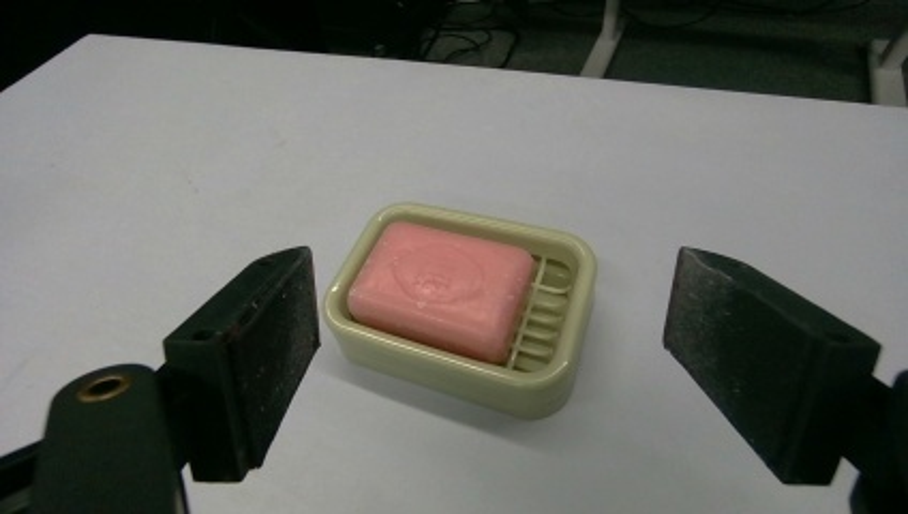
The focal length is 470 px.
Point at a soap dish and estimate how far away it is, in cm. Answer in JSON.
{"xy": [521, 386], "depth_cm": 18.9}
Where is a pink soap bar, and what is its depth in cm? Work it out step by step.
Location: (440, 288)
Edge pixels: (364, 263), (518, 310)
Size in the image = √((518 − 364)² + (310 − 263)²) = 161 px
Real size ≈ 7.5 cm
Distance = focal length × real size ÷ size in the image = 470 × 7.5 ÷ 161 = 21.9 cm
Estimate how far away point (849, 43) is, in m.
1.331
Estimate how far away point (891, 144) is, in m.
0.275
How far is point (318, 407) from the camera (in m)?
0.229
